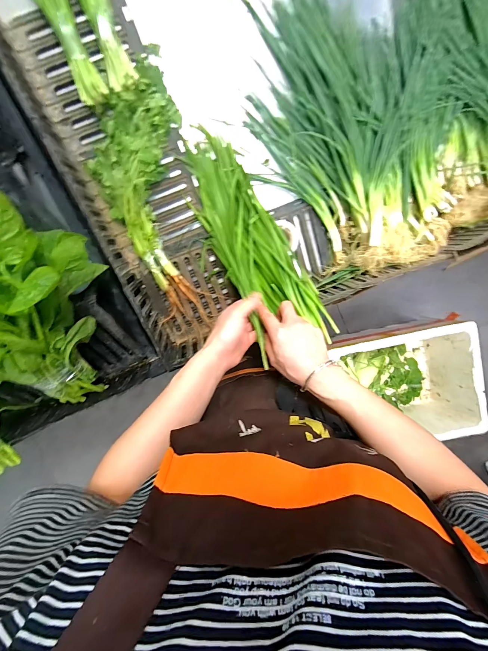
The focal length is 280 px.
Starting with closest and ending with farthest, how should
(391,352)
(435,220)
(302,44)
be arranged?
(302,44) < (435,220) < (391,352)

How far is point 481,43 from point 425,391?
130.5cm

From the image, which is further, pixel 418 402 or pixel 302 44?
pixel 418 402

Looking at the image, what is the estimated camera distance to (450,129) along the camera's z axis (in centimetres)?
50.8

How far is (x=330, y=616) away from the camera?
0.148 metres

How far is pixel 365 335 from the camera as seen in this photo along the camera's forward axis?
1.311m

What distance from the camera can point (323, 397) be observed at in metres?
0.362

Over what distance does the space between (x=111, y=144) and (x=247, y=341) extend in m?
0.378

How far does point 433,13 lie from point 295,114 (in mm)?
264

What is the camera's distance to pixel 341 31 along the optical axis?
46.0 centimetres

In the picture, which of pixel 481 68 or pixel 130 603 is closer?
pixel 130 603

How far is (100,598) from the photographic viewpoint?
0.147m

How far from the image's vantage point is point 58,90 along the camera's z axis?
1.442 feet

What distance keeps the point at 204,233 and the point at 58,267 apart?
24.5cm

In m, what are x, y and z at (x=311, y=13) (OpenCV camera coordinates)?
(0.108, -0.497, 0.450)

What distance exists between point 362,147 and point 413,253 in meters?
0.211

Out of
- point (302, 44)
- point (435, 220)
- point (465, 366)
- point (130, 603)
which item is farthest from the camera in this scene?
point (465, 366)

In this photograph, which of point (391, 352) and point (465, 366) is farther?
point (391, 352)

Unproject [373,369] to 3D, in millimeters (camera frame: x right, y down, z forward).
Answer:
(603, 204, 1310)

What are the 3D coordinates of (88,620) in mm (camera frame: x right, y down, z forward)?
(-77, 147, 140)

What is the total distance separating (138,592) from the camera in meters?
0.153

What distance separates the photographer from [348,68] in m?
0.462

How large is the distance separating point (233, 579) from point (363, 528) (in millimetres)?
84
